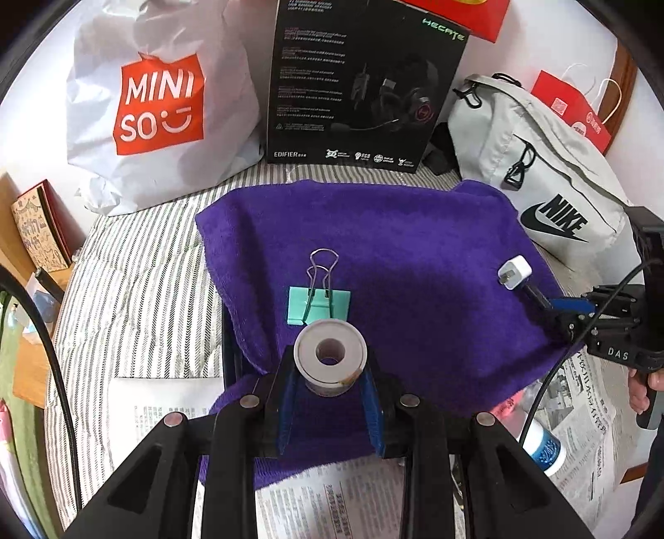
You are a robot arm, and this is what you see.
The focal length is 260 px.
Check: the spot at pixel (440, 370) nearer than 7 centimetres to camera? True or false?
False.
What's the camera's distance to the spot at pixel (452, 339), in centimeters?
18.6 centimetres.
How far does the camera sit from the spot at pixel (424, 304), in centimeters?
20.0 centimetres.
